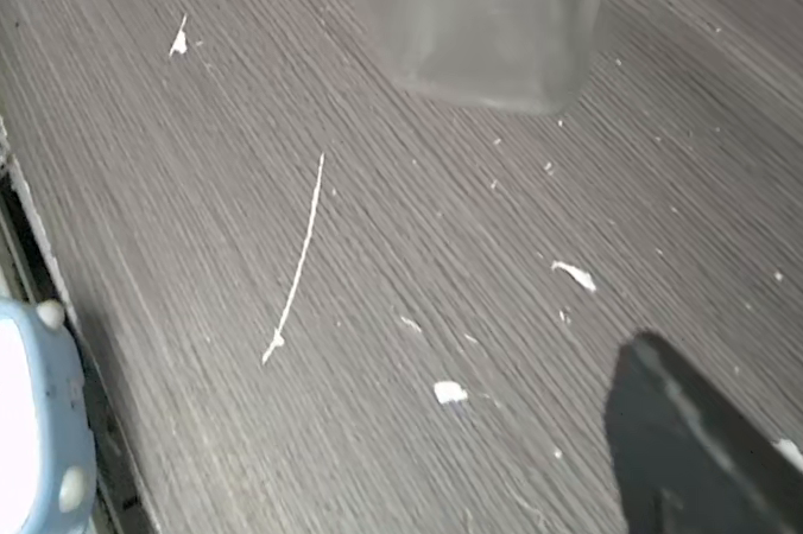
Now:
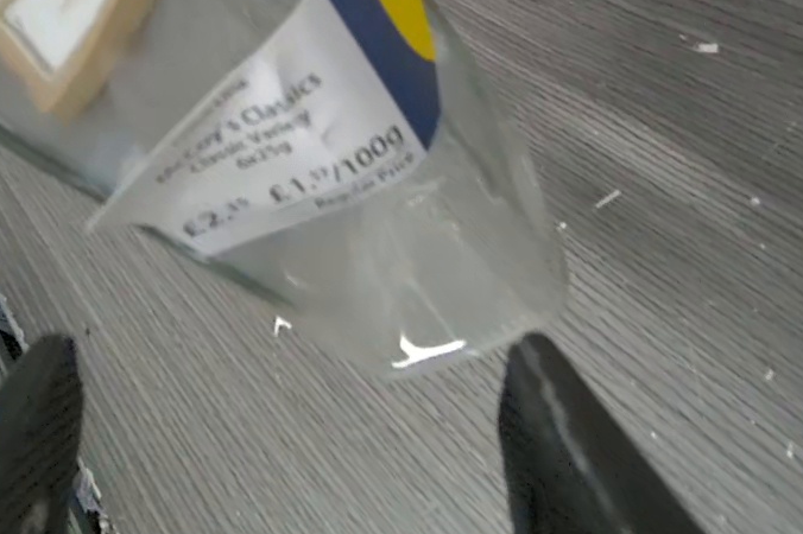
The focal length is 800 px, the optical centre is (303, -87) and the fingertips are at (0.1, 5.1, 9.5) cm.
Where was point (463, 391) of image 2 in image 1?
[305, 111]
